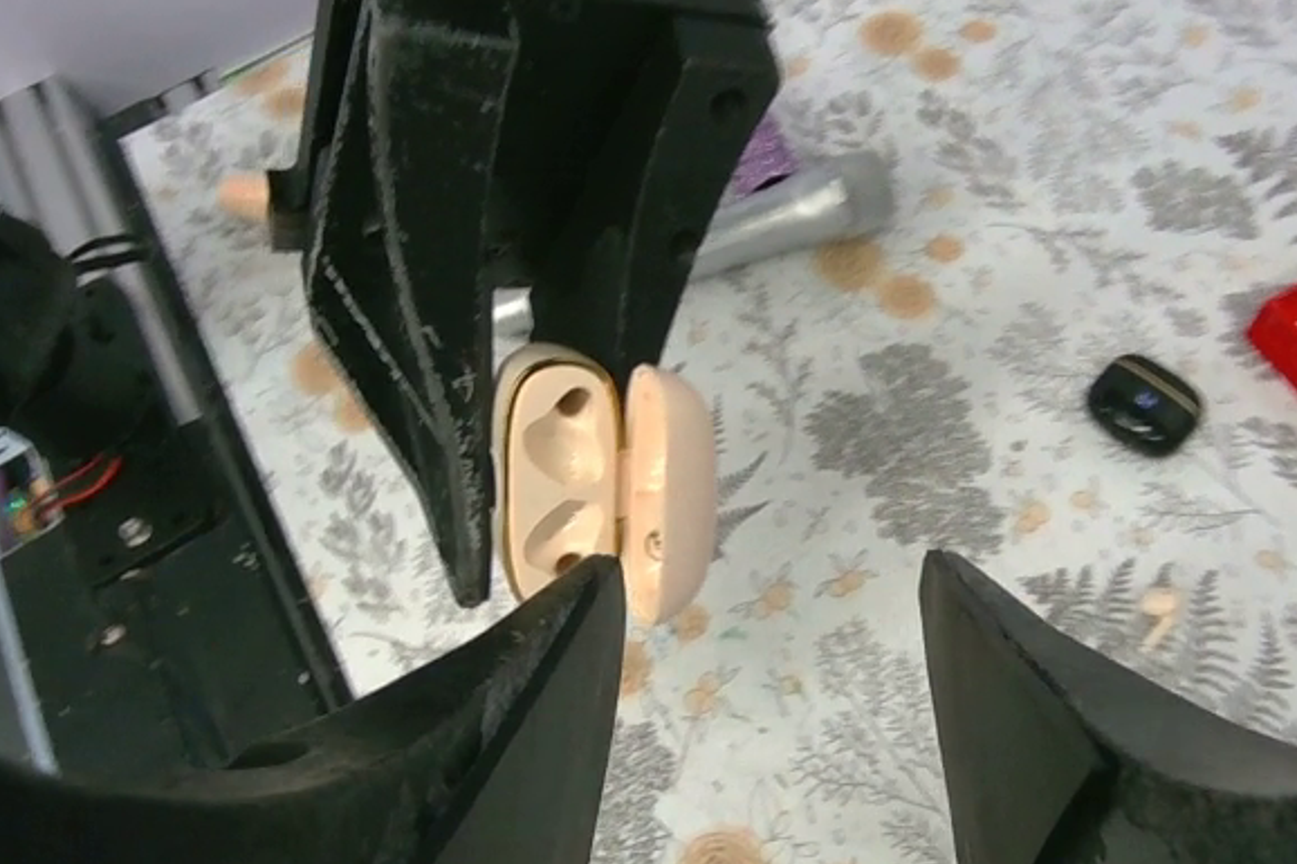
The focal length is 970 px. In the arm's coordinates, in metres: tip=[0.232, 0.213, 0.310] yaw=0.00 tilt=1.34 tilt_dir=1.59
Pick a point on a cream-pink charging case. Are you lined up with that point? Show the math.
Cream-pink charging case: at (604, 456)
Going straight down, the gripper lands at: (847, 813)
Error right in the picture ≈ -0.035 m
Error up in the picture ≈ 0.034 m
Picture right, in the arm's axes = (cos(yaw), sin(yaw)) = (cos(0.00), sin(0.00)) = (1.000, 0.000)
Picture up, in the arm's axes = (-sin(yaw), cos(yaw)) = (0.000, 1.000)
Move = error right · picture right + error up · picture up = -0.035 · (1.000, 0.000) + 0.034 · (0.000, 1.000) = (-0.035, 0.034) m
Goal = tip + move = (0.232, 0.213) + (-0.035, 0.034) = (0.197, 0.247) m
Distance to move = √((-0.035)² + 0.034²) = 0.049 m
Lined up (within 0.02 m)? 0.049 ≥ 0.02, so no
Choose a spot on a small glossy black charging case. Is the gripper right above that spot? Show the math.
Small glossy black charging case: at (1141, 400)
Going straight down, the gripper lands at: (847, 813)
Error right in the picture ≈ 0.151 m
Error up in the picture ≈ 0.185 m
Picture right, in the arm's axes = (cos(yaw), sin(yaw)) = (cos(0.00), sin(0.00)) = (1.000, 0.000)
Picture up, in the arm's axes = (-sin(yaw), cos(yaw)) = (0.000, 1.000)
Move = error right · picture right + error up · picture up = 0.151 · (1.000, 0.000) + 0.185 · (0.000, 1.000) = (0.151, 0.185) m
Goal = tip + move = (0.232, 0.213) + (0.151, 0.185) = (0.383, 0.398) m
Distance to move = √(0.151² + 0.185²) = 0.239 m
Lined up (within 0.02 m)? 0.239 ≥ 0.02, so no
